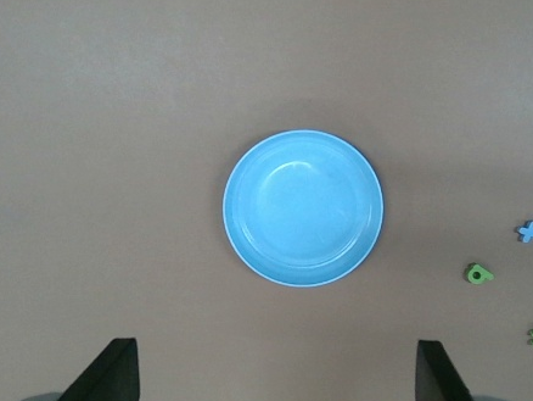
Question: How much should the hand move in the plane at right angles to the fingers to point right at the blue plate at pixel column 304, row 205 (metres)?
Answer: 0.007 m to the right / 0.002 m up

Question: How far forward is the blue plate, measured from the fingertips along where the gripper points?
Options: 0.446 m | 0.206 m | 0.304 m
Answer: 0.446 m

